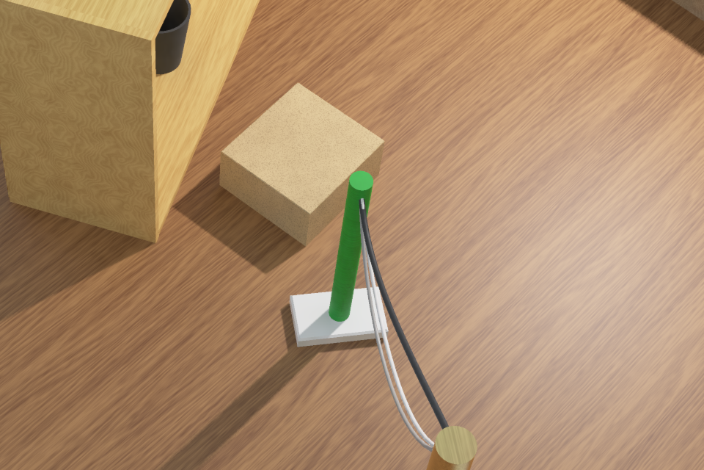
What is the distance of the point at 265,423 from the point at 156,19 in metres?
0.399

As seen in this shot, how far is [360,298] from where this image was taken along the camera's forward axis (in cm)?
150.0

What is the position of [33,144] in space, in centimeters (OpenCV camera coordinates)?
(-30.8, -8.8, 145.0)

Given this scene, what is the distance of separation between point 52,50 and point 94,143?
125 millimetres

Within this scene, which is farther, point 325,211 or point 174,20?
point 174,20

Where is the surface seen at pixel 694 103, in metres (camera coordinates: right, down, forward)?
(0.389, -0.150, 1.708)

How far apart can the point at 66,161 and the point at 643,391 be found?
61.1 cm

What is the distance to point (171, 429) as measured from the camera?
141.6 centimetres

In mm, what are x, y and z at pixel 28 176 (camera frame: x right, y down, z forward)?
(-323, -58, 1498)

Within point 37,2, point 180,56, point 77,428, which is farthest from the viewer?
point 180,56

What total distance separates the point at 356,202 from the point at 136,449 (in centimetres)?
31.9

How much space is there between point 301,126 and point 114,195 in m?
0.212

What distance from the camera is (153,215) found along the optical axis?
58.76 inches

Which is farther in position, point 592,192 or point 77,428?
point 592,192

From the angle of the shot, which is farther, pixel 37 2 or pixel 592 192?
pixel 592 192

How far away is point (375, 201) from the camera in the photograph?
62.52 inches

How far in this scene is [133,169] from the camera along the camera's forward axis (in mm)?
1438

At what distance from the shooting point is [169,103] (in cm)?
162.4

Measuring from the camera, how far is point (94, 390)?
143.2 cm

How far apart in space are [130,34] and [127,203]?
252mm

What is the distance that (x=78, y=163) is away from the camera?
1455 mm

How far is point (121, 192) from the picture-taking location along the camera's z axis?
1475 millimetres

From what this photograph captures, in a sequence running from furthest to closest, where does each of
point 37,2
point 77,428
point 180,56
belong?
1. point 180,56
2. point 77,428
3. point 37,2
